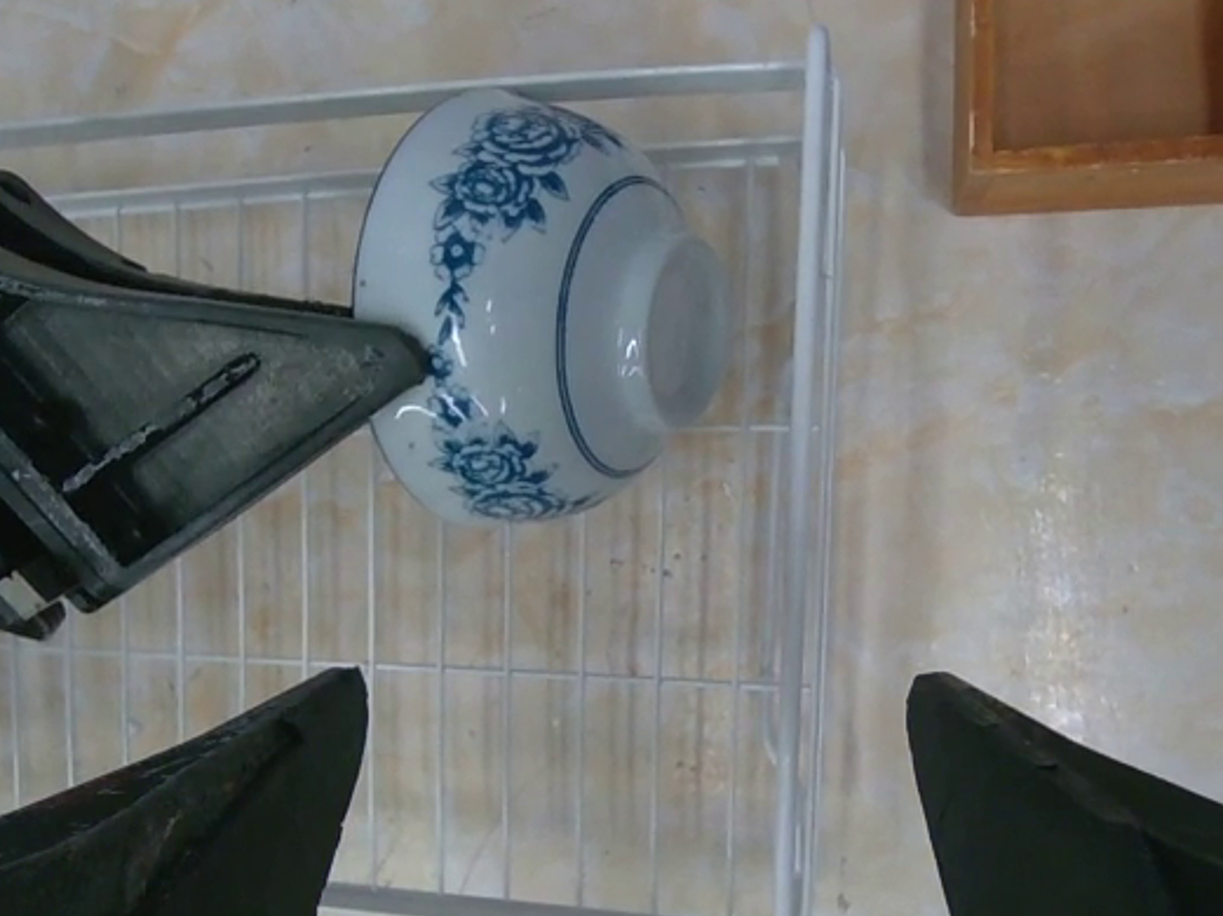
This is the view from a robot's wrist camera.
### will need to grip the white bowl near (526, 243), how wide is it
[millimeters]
92 mm

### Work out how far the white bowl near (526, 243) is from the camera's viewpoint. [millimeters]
196 mm

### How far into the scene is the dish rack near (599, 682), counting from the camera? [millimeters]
362 mm

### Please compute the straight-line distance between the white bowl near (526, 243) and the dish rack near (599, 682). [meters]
0.203 m

